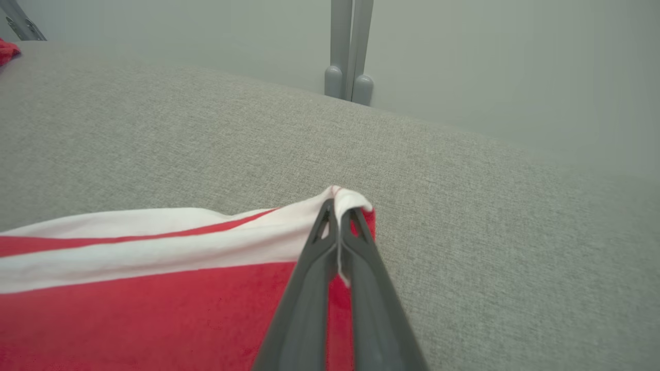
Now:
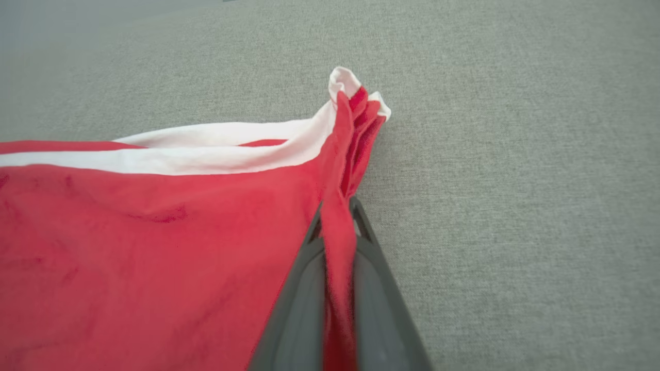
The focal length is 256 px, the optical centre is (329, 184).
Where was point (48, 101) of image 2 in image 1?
[109, 174]
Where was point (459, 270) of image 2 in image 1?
out of view
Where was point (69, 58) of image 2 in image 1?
[157, 114]
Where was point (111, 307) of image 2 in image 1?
out of view
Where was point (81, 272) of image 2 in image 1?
out of view
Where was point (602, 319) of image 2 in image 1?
out of view
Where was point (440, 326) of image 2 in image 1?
out of view
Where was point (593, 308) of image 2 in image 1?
out of view
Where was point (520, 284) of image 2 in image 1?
out of view
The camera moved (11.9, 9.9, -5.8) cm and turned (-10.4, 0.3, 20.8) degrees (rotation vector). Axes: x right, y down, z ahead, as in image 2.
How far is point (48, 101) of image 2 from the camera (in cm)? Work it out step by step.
Same point in image 1: (109, 174)
Lens distortion: too large to triangulate
Estimated depth ~ 23.5 cm
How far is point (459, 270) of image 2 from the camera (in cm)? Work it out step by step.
Same point in image 1: out of view, so can't triangulate
Estimated depth ~ 12.8 cm
